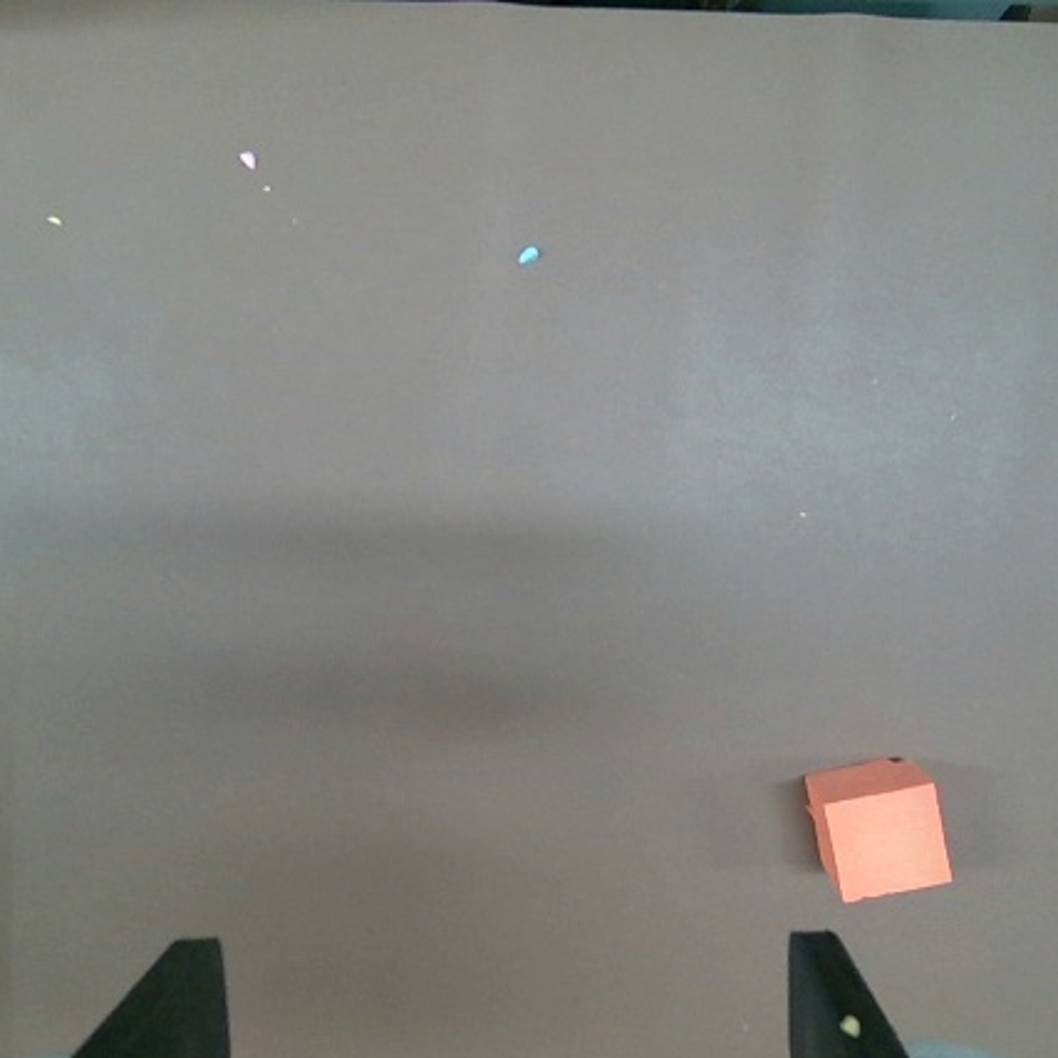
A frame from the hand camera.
**I need the width of the orange block located at (x=878, y=816).**
about 6.7 centimeters

**What's the depth to the orange block located at (x=878, y=816)?**
about 52.8 centimeters

